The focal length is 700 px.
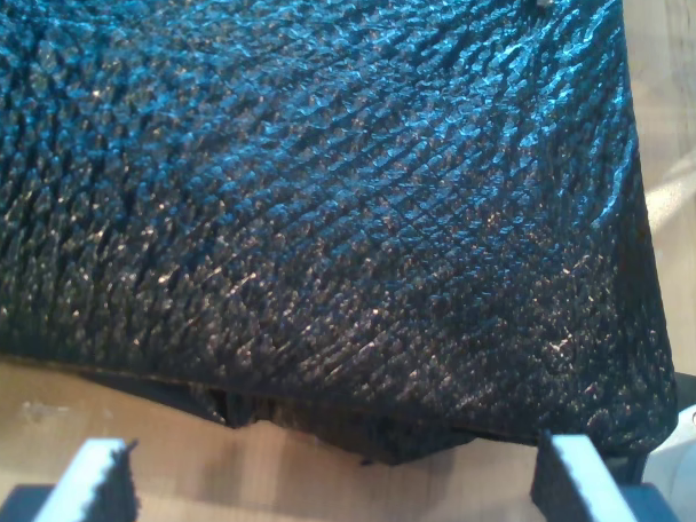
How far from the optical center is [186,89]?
0.258 metres

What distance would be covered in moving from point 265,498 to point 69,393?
0.311ft

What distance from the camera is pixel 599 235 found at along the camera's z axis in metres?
0.272

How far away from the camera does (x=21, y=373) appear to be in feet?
0.987

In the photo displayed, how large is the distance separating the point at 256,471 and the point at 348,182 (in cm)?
13.5

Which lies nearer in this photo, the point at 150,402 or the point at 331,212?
the point at 331,212

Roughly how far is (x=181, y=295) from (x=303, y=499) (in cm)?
12.3

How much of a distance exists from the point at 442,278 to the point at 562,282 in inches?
1.86

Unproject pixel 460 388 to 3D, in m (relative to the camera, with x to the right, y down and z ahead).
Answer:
(0.037, 0.042, 0.231)

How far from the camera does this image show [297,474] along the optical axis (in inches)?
12.02

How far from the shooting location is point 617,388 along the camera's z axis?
24.6 centimetres

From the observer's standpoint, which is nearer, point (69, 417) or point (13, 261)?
point (13, 261)

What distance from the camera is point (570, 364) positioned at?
24.4 cm

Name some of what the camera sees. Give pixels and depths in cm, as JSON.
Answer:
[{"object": "black bubble mat", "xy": [329, 216], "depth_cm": 24.4}]

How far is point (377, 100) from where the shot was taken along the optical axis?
27.5 centimetres

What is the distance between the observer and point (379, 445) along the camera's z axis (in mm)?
279

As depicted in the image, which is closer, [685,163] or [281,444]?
[281,444]

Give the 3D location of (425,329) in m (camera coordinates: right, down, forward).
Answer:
(0.026, 0.023, 0.235)
